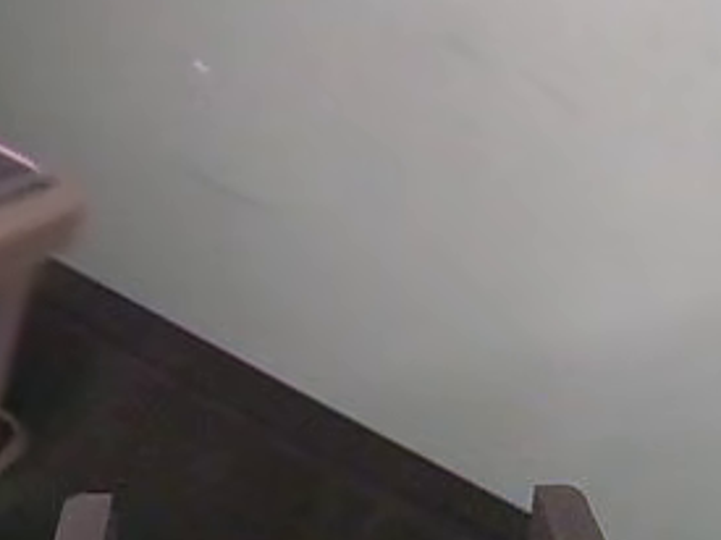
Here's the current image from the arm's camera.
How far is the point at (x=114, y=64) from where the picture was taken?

84.6 cm

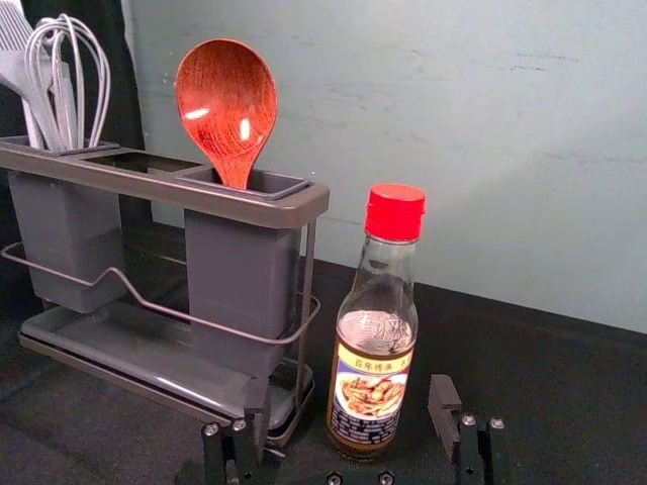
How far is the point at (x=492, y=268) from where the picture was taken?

75.8 cm

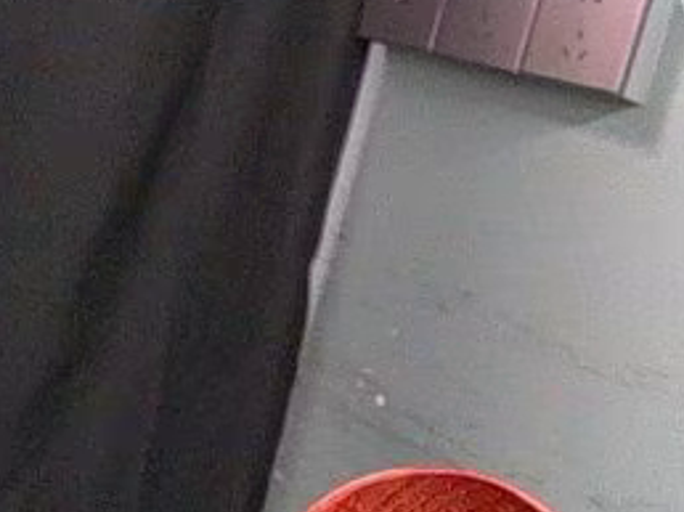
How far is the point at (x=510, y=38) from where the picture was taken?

78.6 cm

